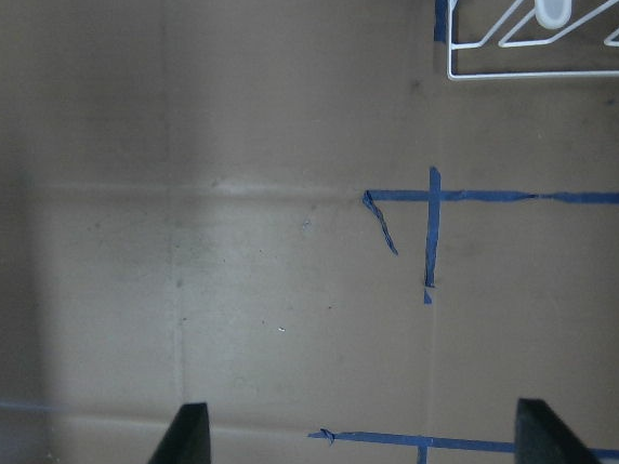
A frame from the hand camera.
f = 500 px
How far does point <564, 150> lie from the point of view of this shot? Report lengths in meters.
0.429 meters
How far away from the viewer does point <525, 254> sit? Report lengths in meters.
0.446 meters
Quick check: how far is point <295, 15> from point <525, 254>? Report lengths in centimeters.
29.6 centimeters
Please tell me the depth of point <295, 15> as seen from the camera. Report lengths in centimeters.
44.9 centimeters
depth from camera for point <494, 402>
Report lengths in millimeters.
469 millimeters
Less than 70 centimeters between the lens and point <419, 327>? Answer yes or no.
yes
